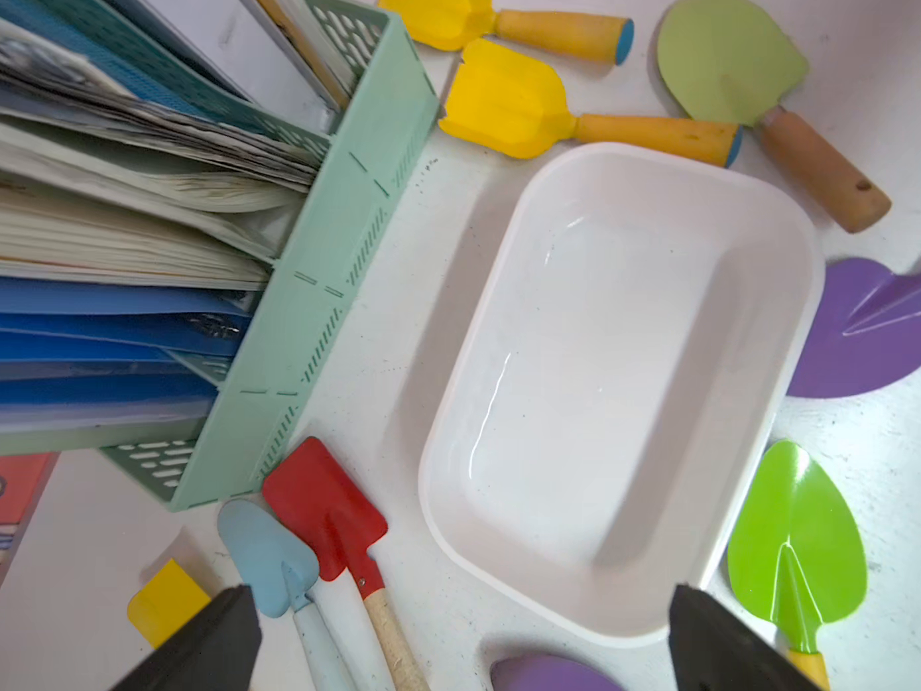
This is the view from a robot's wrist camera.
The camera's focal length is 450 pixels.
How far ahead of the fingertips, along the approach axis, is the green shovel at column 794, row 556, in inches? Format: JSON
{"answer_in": 5.0}
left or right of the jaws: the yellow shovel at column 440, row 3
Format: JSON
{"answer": "left"}
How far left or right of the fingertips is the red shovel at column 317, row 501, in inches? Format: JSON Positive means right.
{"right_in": -4.3}
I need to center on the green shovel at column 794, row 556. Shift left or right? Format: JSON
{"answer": "right"}
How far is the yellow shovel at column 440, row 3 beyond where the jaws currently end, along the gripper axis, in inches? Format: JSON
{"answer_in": 14.9}
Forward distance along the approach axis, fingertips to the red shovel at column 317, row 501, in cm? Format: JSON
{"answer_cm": 20.2}
